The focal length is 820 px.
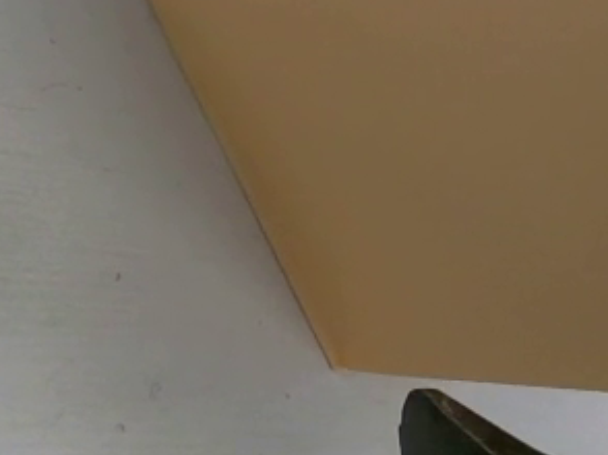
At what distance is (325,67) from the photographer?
0.899 feet

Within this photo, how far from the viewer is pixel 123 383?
29.1 centimetres

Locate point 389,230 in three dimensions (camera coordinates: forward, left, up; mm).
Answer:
(295, -30, -2)

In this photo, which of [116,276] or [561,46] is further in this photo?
[116,276]

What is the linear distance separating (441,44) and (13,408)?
0.178 meters

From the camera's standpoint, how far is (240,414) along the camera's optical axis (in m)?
0.326

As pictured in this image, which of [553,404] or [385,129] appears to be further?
[553,404]

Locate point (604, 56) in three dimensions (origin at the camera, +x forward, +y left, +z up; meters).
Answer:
(0.214, -0.073, 0.041)

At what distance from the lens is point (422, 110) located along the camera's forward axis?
25.9 centimetres

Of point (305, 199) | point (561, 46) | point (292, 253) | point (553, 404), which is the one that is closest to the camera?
point (561, 46)

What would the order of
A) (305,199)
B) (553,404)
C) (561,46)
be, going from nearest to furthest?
(561,46), (305,199), (553,404)

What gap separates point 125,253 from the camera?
0.298 meters

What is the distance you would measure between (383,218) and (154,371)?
10.2 centimetres

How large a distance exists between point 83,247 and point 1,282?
3.4 centimetres

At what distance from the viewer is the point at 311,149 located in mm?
299

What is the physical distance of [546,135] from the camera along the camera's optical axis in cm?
23.5

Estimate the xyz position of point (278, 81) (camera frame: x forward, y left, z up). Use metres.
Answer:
(0.292, 0.010, 0.050)

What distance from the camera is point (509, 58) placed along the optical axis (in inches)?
9.09

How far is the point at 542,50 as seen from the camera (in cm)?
22.3

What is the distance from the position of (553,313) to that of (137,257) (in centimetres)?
14.6

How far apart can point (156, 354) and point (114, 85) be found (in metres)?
0.102

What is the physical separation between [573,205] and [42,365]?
0.177 meters
